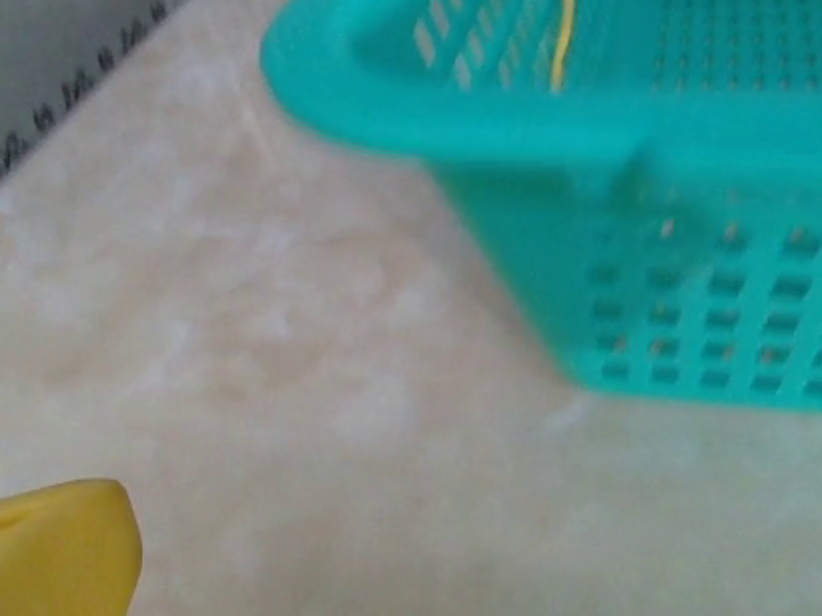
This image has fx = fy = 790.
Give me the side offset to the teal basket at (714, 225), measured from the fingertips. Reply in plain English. In the left-right direction, the teal basket is displaced from the claw by 2.8cm to the right.
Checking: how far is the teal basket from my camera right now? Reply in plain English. The photo places the teal basket at a depth of 11.6cm.
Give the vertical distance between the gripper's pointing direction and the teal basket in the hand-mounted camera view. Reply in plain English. In the eye-in-hand camera, the up/down gap between the gripper's aim and the teal basket is 2.3cm up.
